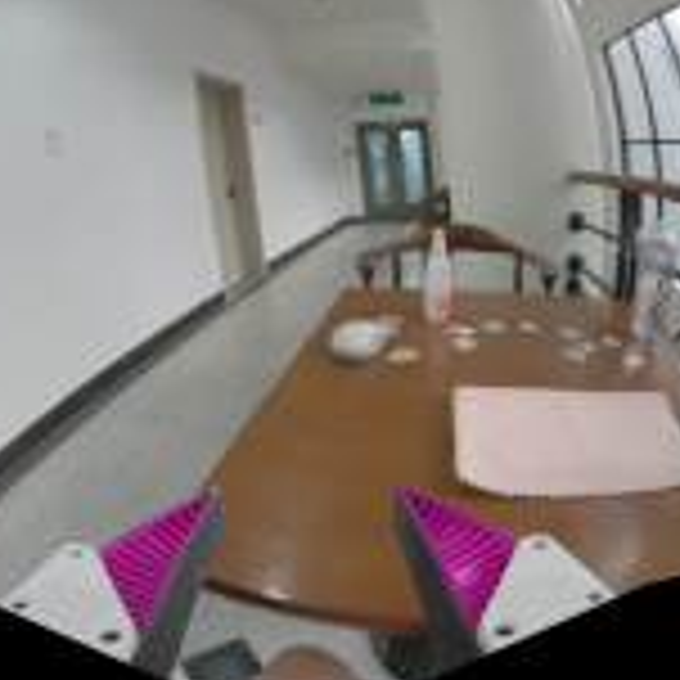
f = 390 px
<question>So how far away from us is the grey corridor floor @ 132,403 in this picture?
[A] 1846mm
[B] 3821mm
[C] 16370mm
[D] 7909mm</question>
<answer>A</answer>
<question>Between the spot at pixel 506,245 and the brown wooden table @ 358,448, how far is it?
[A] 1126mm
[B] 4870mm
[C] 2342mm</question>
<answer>A</answer>
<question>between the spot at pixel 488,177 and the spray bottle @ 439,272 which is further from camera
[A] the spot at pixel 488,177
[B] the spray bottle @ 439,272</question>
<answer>A</answer>
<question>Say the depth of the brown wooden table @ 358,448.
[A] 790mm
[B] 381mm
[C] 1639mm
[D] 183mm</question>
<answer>B</answer>
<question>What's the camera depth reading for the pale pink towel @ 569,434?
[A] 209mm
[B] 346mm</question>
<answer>B</answer>
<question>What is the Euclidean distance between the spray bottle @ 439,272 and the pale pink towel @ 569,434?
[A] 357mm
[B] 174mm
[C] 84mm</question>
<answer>A</answer>
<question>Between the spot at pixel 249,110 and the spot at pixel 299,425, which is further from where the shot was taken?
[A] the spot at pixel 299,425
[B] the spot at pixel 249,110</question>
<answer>B</answer>
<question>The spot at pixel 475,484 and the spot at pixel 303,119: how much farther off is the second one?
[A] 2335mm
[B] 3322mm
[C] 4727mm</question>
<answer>C</answer>
